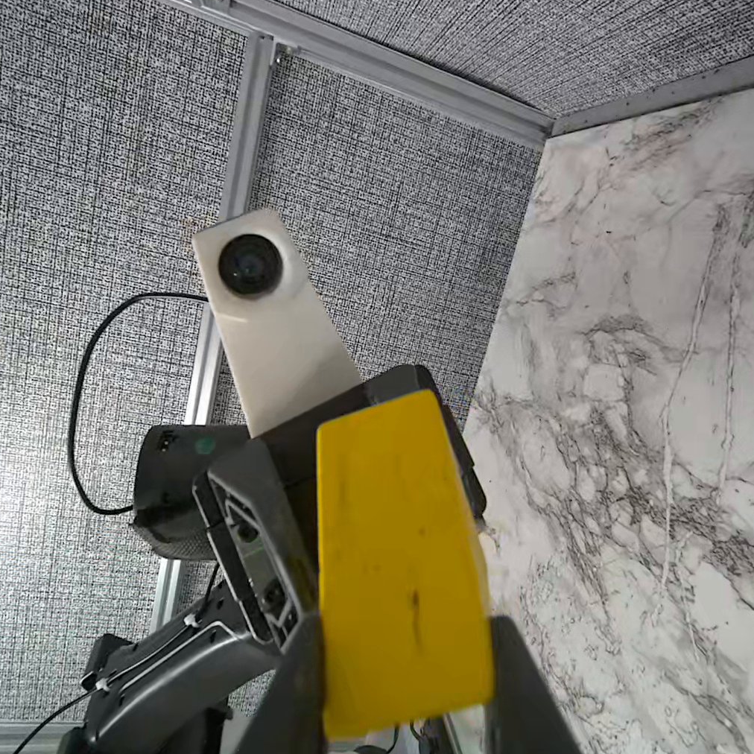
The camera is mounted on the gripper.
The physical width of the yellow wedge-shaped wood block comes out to 3.0 cm.
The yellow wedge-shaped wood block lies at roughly 9.1 cm from the camera.
